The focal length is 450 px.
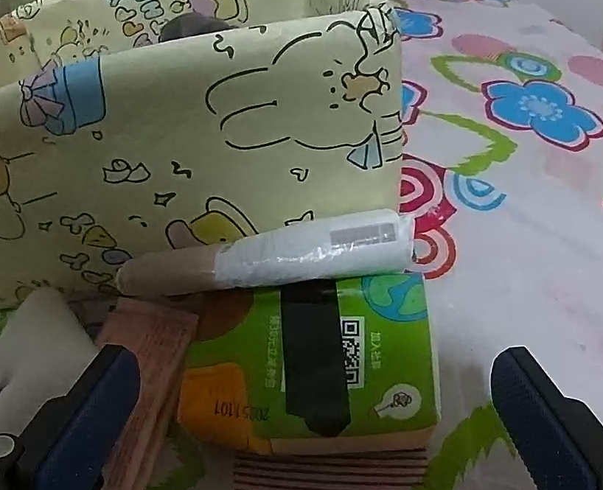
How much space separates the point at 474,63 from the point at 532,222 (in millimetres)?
165

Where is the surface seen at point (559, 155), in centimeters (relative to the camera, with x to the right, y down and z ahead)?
(13.5, -4.6, 20.8)

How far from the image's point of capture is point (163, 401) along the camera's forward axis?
5.30 inches

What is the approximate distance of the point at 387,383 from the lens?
11.6cm

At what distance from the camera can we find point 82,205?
13.5 centimetres

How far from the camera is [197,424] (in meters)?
0.115

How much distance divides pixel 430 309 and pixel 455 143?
105mm

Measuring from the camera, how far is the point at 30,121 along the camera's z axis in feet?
0.357

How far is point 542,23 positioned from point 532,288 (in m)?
0.330

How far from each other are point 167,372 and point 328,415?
0.190 feet

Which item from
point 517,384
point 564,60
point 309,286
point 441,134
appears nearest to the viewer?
point 517,384

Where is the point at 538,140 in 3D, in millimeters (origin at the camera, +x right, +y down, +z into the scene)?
(129, -56, 219)

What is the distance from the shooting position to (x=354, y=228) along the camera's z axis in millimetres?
137

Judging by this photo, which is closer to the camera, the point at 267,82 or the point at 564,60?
the point at 267,82

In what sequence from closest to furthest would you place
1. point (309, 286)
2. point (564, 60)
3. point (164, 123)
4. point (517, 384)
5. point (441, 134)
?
point (517, 384) → point (164, 123) → point (309, 286) → point (441, 134) → point (564, 60)

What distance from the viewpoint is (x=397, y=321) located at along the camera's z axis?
129 mm

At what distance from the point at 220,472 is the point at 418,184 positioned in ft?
0.481

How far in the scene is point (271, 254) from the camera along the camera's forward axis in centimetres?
13.5

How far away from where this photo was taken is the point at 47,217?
0.440 ft

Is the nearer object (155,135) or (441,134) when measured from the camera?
(155,135)

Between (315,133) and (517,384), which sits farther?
(315,133)

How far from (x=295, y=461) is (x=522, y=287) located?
103mm

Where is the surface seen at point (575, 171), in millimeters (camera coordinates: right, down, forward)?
(139, -36, 198)
